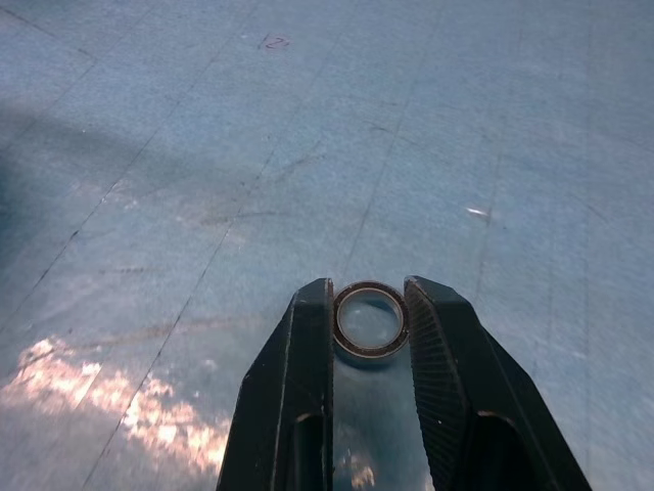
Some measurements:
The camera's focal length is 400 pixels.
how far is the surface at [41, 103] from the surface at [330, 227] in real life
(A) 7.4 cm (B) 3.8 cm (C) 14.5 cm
C
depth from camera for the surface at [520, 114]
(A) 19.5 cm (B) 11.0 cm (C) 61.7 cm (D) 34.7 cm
A
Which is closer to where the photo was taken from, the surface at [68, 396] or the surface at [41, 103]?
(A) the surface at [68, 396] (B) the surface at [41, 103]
A
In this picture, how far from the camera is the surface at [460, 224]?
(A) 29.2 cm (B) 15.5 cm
B
